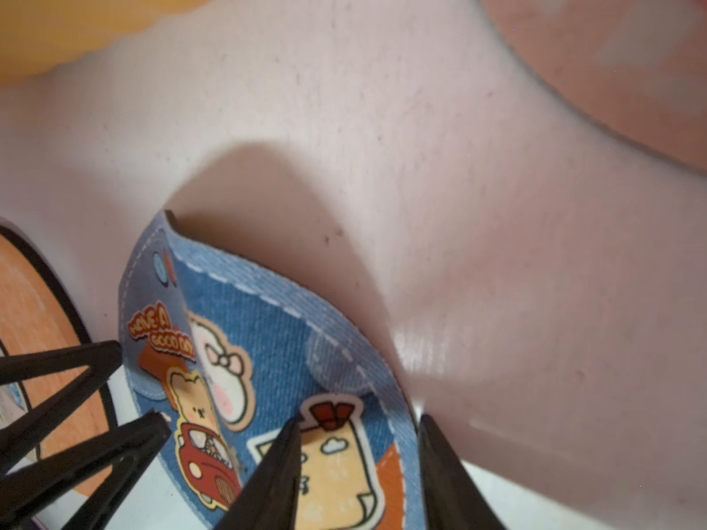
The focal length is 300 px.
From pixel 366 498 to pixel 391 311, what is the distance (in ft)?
0.216

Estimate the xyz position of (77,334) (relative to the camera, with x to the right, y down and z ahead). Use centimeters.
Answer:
(-17.8, 4.2, 19.8)

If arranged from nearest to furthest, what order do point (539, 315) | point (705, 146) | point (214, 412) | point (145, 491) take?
1. point (705, 146)
2. point (539, 315)
3. point (214, 412)
4. point (145, 491)

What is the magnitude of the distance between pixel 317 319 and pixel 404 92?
0.065 metres

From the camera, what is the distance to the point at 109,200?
0.482 feet

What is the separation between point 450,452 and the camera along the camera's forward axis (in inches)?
3.00

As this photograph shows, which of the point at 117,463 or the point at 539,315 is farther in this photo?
the point at 117,463

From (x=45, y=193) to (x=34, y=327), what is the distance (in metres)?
0.110

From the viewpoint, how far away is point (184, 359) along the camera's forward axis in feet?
0.427

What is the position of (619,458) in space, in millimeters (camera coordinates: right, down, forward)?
(66, 45, 71)

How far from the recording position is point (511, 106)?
65 millimetres

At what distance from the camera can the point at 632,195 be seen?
0.060m

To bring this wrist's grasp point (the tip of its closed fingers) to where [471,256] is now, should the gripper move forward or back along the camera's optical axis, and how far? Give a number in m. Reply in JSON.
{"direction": "back", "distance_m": 0.018}

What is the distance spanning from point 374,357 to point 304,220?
47 mm

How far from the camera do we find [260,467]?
0.239ft

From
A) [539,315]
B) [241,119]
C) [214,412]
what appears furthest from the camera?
[214,412]

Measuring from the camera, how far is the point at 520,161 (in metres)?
0.067

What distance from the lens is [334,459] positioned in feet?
0.342

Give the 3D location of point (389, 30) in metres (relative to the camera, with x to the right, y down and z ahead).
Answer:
(0.009, -0.054, 0.073)

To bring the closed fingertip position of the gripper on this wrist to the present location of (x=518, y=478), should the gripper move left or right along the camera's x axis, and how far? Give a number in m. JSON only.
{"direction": "right", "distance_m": 0.044}

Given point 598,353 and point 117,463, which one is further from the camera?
point 117,463

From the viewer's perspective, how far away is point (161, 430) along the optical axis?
14.7 centimetres

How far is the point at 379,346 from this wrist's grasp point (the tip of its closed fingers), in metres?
0.026

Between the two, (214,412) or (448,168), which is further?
(214,412)

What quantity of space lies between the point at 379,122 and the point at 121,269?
15.6 cm

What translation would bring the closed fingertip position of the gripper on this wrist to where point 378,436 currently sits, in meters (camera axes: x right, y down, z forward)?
(0.004, 0.003, 0.004)

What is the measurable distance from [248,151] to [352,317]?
0.062 meters
